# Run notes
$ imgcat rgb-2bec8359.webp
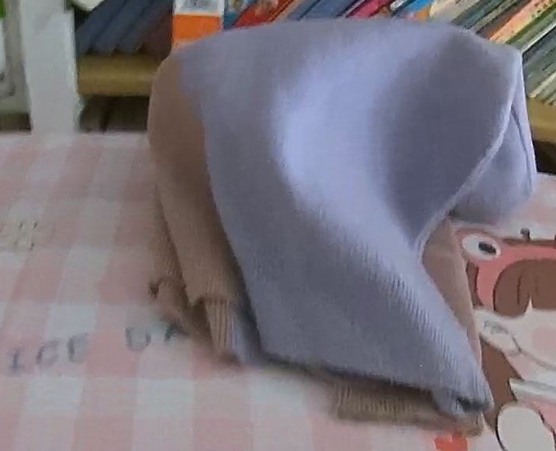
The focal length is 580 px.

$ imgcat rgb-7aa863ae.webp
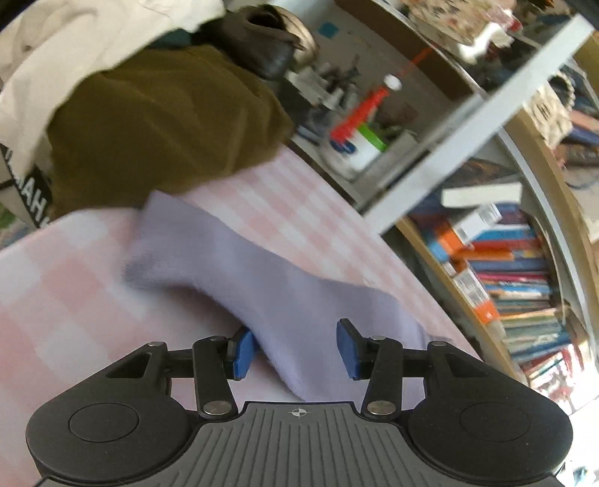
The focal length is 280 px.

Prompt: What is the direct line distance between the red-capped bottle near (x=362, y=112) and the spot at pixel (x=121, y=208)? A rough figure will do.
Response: Somewhere around 361mm.

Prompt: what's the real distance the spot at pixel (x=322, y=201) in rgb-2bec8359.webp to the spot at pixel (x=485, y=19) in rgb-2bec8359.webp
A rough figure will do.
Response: Roughly 380mm.

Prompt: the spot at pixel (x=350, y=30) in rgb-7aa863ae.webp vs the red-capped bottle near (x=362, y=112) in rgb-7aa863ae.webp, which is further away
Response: The spot at pixel (x=350, y=30) in rgb-7aa863ae.webp, it's more distant.

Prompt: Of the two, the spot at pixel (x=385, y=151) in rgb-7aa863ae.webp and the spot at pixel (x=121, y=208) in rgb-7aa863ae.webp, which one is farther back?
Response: Probably the spot at pixel (x=385, y=151) in rgb-7aa863ae.webp.

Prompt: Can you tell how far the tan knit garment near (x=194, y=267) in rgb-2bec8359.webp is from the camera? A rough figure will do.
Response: About 284mm from the camera.

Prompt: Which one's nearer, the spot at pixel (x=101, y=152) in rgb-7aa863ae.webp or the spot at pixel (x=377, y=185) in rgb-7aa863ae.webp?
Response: the spot at pixel (x=101, y=152) in rgb-7aa863ae.webp

